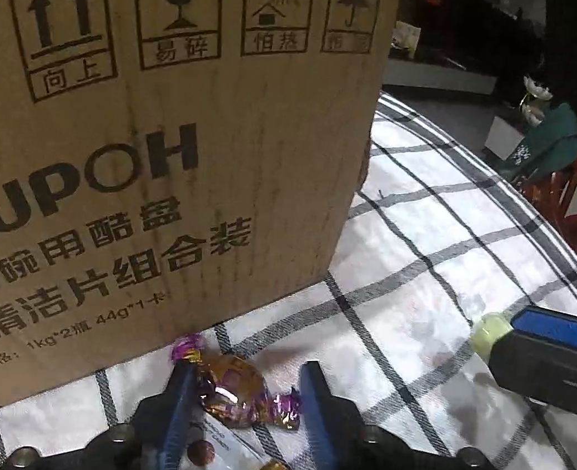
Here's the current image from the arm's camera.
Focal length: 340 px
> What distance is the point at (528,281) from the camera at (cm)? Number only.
19.0
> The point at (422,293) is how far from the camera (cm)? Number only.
17.0
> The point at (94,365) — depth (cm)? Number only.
11.1
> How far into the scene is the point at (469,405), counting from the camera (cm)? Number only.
12.7
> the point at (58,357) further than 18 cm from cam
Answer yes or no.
No
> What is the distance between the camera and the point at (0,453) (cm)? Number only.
7.9
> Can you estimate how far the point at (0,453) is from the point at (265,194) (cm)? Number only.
14.8
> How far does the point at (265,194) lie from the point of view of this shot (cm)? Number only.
10.1
